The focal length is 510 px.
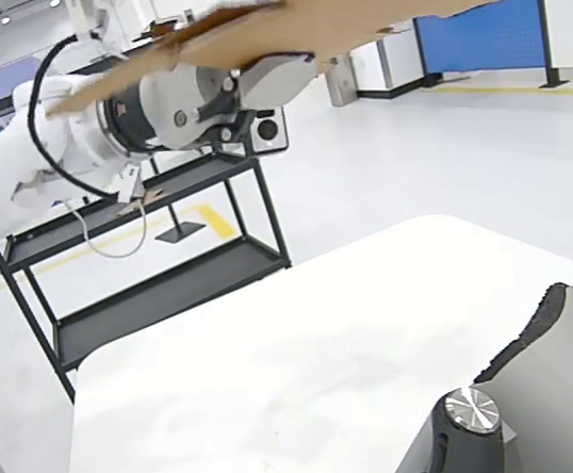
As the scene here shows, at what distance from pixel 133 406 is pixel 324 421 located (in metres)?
0.236

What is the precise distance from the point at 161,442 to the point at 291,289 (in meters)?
0.280

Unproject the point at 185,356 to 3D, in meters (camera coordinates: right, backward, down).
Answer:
(-0.135, -0.632, 0.154)

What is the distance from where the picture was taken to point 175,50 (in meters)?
0.247

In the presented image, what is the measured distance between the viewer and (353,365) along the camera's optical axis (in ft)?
1.739

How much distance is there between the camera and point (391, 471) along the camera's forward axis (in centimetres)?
40.4

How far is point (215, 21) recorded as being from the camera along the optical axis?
9.47 inches

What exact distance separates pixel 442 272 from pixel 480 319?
0.114 meters

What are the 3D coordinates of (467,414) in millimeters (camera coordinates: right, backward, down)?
(28, -82, 28)

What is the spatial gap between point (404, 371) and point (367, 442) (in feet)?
0.294

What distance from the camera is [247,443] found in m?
0.471

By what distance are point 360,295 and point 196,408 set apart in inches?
9.61

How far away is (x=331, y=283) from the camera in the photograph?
0.695 metres

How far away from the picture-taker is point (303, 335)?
60.2cm

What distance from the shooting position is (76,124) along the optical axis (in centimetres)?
37.1

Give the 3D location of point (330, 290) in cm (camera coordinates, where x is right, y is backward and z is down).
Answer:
(4.8, -68.1, 7.3)

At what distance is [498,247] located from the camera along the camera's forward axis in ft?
2.172
